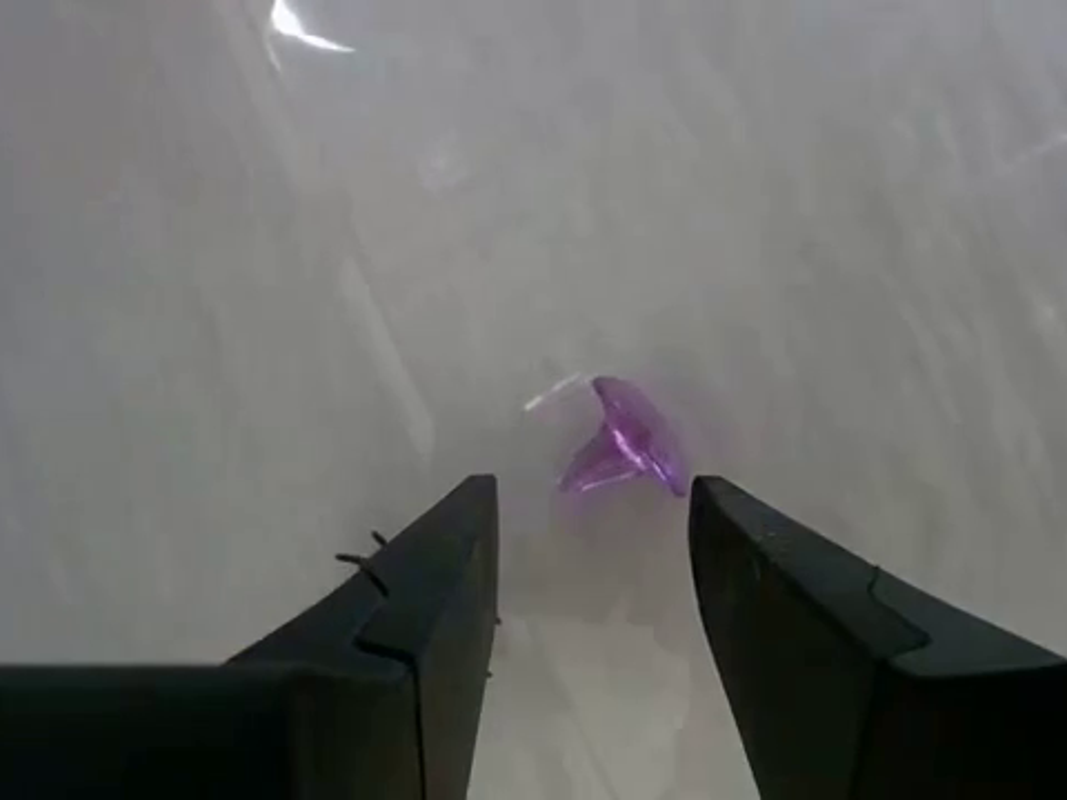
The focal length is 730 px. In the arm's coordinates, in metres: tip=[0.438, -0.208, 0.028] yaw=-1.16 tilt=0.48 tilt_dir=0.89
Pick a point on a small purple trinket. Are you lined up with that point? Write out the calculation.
Small purple trinket: pixel (632, 447)
Spot straight below the gripper: (630, 509)
Gap right in the picture ≈ 0.000 m
Gap up in the picture ≈ 0.011 m
Picture right, in the arm's axes = (cos(yaw), sin(yaw)) = (cos(-1.16), sin(-1.16)) = (0.399, -0.917)
Picture up, in the arm's axes = (-sin(yaw), cos(yaw)) = (0.917, 0.399)
Move = gap right * picture right + gap up * picture up = 0.000 * (0.399, -0.917) + 0.011 * (0.917, 0.399) = (0.010, 0.004) m
Goal = tip + move = (0.438, -0.208) + (0.010, 0.004) = (0.448, -0.204) m
Distance to move = sqrt(0.010^2 + 0.004^2) = 0.011 m
Lined up (within 0.02 m)? 0.011 < 0.02, so yes
